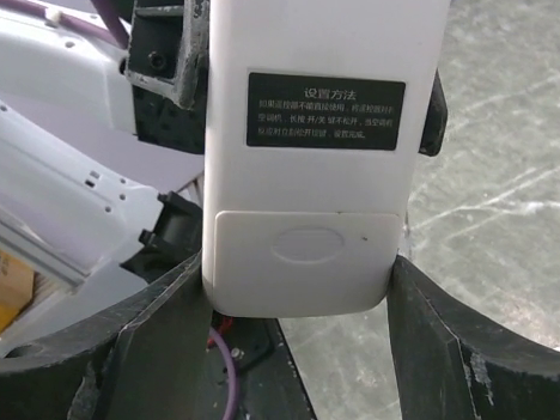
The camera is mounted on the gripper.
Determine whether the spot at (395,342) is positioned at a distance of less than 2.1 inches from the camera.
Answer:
Nope
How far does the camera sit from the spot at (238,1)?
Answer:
About 3.9 inches
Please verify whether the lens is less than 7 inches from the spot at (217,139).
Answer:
Yep
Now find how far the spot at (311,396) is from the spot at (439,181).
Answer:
About 9.9 inches
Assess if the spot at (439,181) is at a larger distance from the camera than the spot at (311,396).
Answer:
Yep
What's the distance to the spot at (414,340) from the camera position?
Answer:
About 4.0 inches
